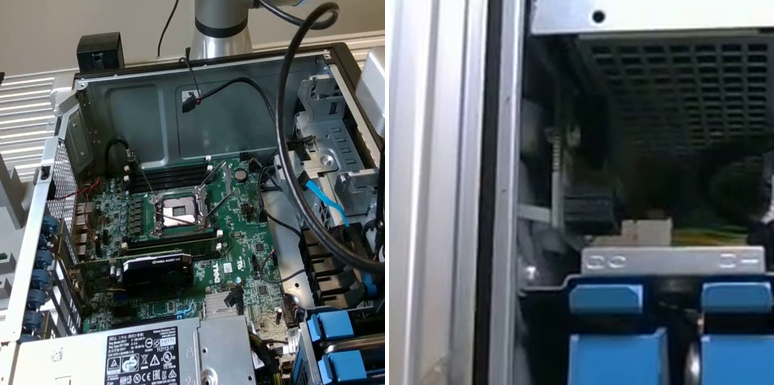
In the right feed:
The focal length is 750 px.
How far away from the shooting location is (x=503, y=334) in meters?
0.17

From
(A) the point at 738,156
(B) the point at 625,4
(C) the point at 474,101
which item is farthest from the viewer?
(C) the point at 474,101

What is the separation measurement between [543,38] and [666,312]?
2.91 inches

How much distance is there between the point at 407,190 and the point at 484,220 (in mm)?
214

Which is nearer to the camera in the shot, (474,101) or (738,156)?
(738,156)

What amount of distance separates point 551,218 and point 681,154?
0.271 feet

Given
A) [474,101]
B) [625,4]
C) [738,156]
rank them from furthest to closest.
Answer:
[474,101]
[738,156]
[625,4]

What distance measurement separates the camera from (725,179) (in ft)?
0.92

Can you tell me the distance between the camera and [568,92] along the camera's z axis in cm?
21.4

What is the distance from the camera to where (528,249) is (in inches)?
7.32

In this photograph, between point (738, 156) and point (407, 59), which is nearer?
point (738, 156)

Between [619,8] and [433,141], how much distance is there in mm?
215

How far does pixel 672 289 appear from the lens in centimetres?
18.1

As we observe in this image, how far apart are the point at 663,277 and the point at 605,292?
0.047 feet

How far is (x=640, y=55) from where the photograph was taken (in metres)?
0.20

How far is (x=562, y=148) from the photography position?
0.689 ft

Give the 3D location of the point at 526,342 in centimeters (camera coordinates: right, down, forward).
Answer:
(-1.3, 3.6, 18.0)

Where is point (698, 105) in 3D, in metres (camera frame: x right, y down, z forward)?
(0.036, -0.026, 0.227)

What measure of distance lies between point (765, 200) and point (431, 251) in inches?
6.36

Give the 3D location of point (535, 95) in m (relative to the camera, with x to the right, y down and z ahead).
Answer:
(-0.011, -0.024, 0.199)

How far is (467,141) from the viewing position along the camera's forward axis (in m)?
0.38

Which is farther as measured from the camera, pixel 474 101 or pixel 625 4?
pixel 474 101

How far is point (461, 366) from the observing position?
354 millimetres
